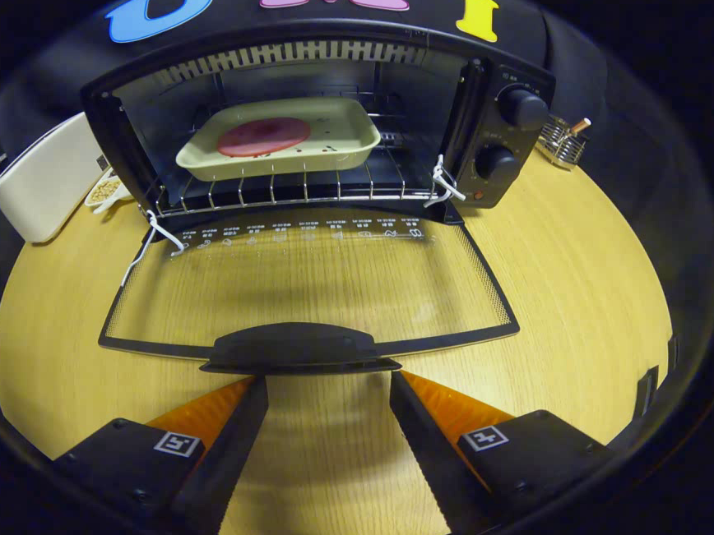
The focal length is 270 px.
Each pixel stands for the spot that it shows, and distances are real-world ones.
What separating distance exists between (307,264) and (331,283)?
0.028 metres

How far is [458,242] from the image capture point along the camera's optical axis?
245 millimetres

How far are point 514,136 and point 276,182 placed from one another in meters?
0.198

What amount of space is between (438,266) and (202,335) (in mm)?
203

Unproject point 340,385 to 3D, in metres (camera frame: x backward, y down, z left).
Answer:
(-0.166, 0.091, 0.009)

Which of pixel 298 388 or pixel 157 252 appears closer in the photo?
pixel 298 388

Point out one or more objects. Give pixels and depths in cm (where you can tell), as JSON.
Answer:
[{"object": "door handle", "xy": [298, 348]}, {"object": "cream rounded box", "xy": [45, 178]}, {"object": "toaster oven", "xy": [317, 121], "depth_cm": 20.0}, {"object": "shallow cream tray", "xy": [281, 139], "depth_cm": 17.4}, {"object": "table", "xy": [572, 277]}, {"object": "chrome wire rack", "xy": [284, 191]}]

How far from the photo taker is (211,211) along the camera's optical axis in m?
0.197

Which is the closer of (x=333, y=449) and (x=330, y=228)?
(x=333, y=449)

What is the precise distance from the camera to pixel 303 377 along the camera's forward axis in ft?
0.546

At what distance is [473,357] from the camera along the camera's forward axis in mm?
182

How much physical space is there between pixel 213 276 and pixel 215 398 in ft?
0.427

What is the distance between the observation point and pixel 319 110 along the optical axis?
21.2cm

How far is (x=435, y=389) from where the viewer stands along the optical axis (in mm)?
121

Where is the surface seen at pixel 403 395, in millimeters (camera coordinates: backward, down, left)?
(-120, 73, -25)

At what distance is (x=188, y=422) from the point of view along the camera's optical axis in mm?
77

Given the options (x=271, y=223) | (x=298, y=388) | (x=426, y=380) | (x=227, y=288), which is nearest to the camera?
(x=426, y=380)

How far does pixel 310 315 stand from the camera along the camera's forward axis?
0.193 m
